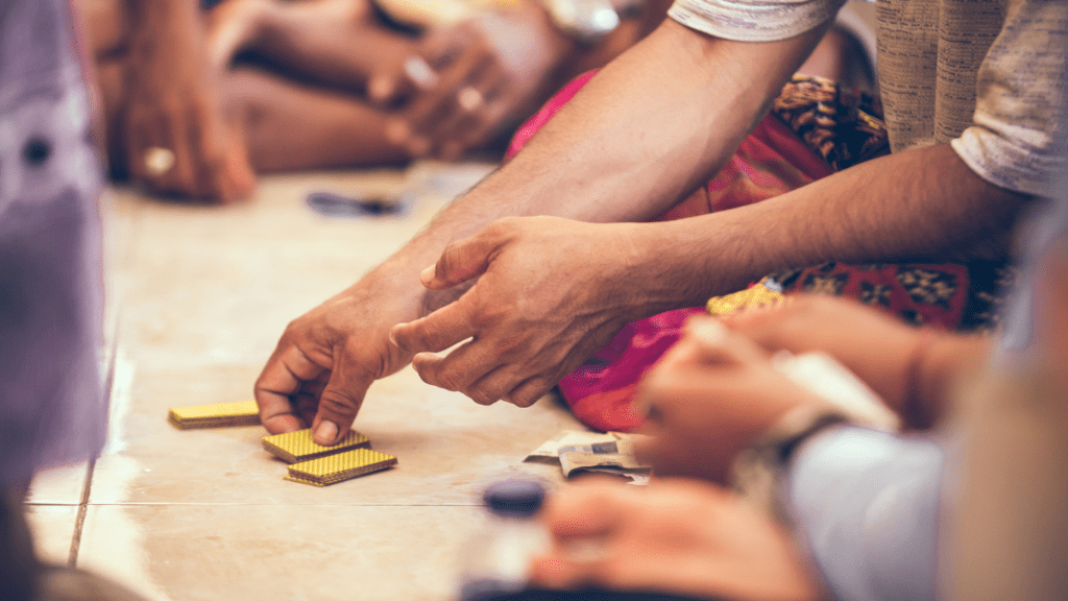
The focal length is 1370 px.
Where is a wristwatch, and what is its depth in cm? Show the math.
Pixel: (777, 456)
Opposite edges: (745, 498), (820, 406)
Apparent span = sqrt((820 - 745)^2 + (498 - 406)^2) = 119 px
Real span: about 6.0 cm
Distance from the camera = focal length * real span / apparent span = 1370 * 6.0 / 119 = 69.1 cm
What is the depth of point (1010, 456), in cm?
62.3
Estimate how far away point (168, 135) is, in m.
2.039
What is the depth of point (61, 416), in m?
0.815
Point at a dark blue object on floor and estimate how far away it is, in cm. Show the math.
Pixel: (359, 206)
Opposite edges: (308, 205), (408, 206)
Apparent span = sqrt((408 - 308)^2 + (206 - 205)^2) = 100 px
Real span: about 15.2 cm
Distance from the camera = focal length * real span / apparent span = 1370 * 15.2 / 100 = 208.2 cm
